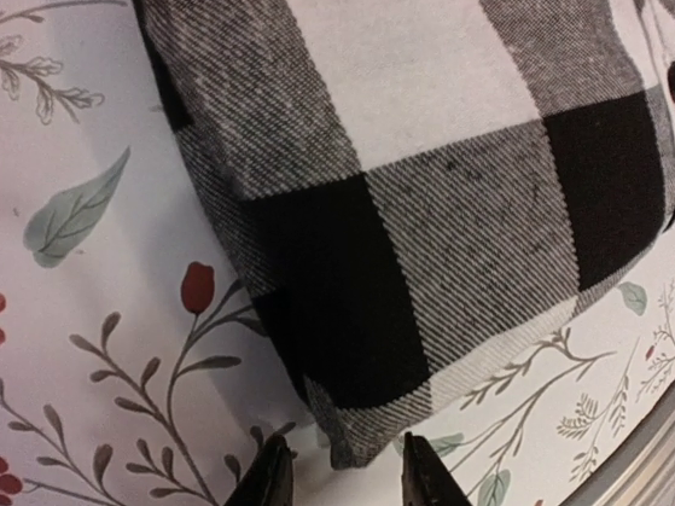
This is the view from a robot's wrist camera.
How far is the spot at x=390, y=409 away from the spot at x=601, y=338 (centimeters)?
11.0 centimeters.

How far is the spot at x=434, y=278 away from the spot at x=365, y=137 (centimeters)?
2.7 centimeters.

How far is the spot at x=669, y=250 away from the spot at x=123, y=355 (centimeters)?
21.3 centimeters.

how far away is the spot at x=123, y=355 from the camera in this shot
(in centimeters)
8.2 centimeters.

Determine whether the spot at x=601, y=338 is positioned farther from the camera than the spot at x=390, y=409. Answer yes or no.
Yes.

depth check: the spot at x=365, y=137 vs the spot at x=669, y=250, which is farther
The spot at x=669, y=250.

